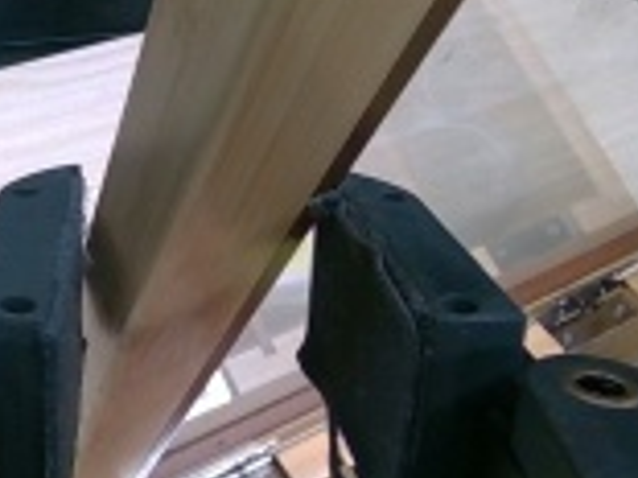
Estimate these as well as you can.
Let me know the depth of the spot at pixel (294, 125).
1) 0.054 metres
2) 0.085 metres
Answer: 2
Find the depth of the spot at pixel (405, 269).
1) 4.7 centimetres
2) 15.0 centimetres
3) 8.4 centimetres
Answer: 3
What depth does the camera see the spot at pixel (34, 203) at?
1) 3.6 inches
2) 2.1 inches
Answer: 1
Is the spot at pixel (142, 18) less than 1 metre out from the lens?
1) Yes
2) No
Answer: 2
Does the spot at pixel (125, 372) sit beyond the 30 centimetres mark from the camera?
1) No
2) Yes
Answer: 1
